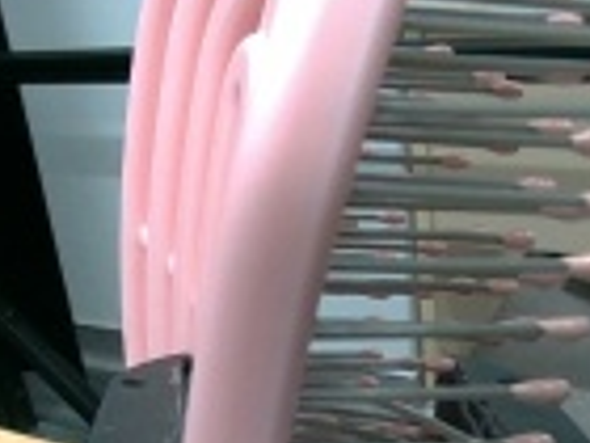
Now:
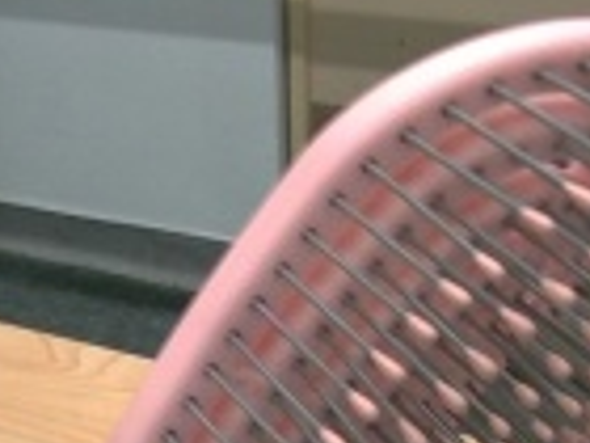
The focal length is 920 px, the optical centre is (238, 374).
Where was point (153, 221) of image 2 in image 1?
hidden
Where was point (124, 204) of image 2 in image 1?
hidden
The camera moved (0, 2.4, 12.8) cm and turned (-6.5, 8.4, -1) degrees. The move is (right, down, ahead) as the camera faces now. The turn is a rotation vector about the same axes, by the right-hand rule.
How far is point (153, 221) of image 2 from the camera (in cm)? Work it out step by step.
Same point in image 1: hidden, so can't triangulate
Estimated depth ≈ 156.5 cm
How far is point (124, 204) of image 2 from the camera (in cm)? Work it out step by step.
Same point in image 1: hidden, so can't triangulate
Estimated depth ≈ 156.7 cm
